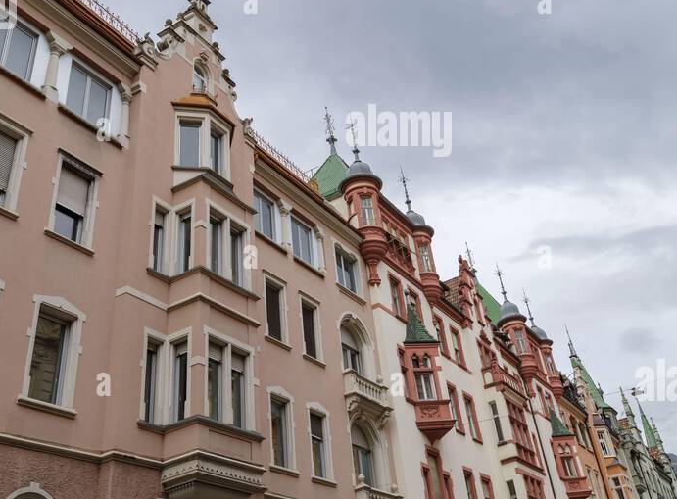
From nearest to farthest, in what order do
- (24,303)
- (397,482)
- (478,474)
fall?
1. (24,303)
2. (397,482)
3. (478,474)

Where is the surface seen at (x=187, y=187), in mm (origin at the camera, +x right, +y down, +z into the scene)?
(-4433, -1871, 21750)

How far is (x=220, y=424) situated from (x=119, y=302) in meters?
3.96

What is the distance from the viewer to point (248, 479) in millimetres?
18442

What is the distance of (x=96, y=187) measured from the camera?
19.9 m

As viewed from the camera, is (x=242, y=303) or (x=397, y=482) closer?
(x=242, y=303)

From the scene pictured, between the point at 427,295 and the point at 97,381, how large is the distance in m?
22.6

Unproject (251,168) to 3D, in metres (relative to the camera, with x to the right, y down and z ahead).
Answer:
(-3.04, -2.91, 25.67)

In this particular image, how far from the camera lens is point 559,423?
48290mm

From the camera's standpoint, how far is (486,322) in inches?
1773

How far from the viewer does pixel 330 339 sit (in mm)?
28020

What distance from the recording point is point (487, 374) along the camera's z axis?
40419 millimetres

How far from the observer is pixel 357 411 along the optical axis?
27.2 metres

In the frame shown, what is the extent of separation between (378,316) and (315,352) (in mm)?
5470

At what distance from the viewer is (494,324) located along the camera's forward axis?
51457mm

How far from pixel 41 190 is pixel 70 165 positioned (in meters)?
1.56

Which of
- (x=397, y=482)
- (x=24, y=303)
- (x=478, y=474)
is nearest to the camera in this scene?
(x=24, y=303)

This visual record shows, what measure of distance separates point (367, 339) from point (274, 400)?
26.3 feet

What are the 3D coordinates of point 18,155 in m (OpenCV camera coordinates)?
(-7.72, -2.33, 18.04)

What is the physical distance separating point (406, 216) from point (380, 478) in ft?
59.3

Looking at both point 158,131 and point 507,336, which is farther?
point 507,336

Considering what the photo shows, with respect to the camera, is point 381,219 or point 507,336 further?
point 507,336

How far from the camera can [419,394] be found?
3145cm
